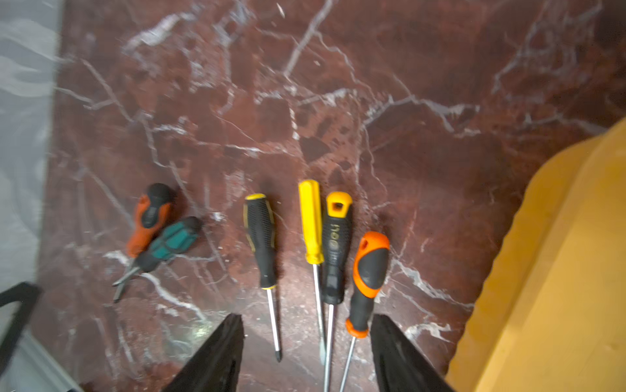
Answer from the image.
### Which one is more in the foreground, pixel x=347, y=67 or pixel x=486, y=141?
pixel x=486, y=141

### Give a pixel on the desktop, and its distance along the optical axis in mm.
x=338, y=102, 192 millimetres

### What distance separates the storage box at pixel x=542, y=271 from pixel x=147, y=55?
401 millimetres

